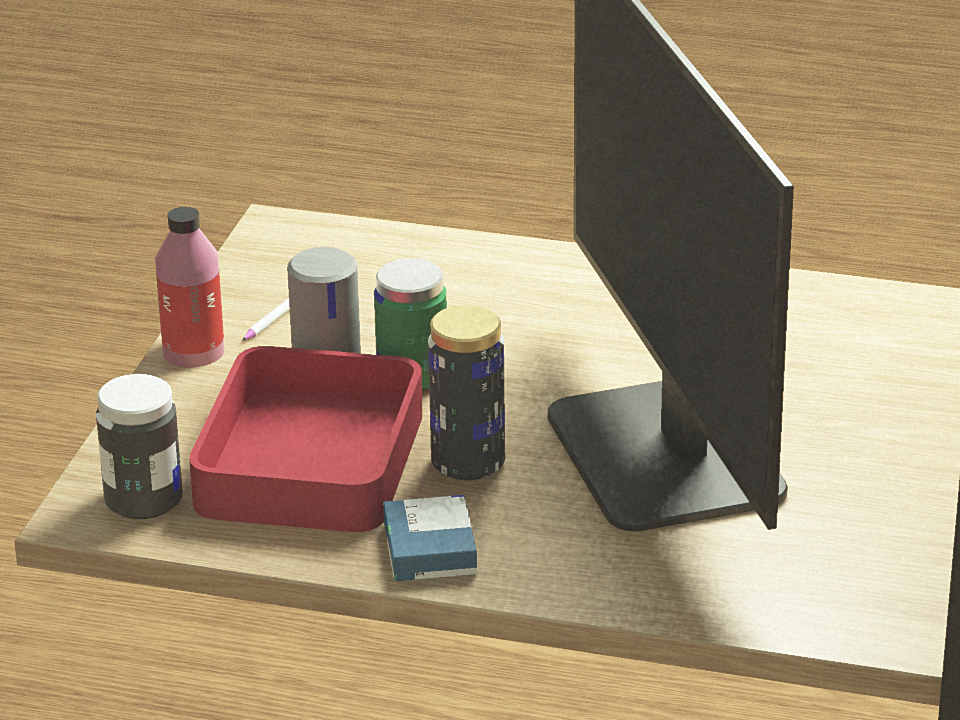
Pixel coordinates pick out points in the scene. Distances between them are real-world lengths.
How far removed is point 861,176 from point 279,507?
223.1cm

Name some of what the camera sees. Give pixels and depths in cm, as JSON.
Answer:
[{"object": "can", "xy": [324, 300], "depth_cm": 270.4}, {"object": "bottle", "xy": [189, 293], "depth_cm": 275.1}]

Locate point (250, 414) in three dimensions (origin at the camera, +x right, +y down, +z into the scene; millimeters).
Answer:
(-215, 51, 2715)

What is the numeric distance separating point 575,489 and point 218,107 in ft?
7.73

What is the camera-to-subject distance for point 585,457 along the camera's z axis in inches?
103.64

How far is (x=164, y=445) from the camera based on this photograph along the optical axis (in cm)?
254.1

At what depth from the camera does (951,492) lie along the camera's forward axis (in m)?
2.59

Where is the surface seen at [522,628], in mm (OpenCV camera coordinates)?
(36, 228, 2452)

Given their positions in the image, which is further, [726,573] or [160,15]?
[160,15]

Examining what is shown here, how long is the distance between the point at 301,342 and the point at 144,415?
0.854ft

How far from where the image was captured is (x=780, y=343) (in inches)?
90.48

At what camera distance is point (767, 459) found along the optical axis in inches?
93.07

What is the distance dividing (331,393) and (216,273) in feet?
0.53

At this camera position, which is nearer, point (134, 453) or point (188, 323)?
point (134, 453)

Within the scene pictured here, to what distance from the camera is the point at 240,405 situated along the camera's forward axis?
2.71 metres

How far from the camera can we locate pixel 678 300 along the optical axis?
2524 millimetres

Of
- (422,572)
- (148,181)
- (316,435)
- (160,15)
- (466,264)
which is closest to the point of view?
(422,572)

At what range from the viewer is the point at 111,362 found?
13.604ft
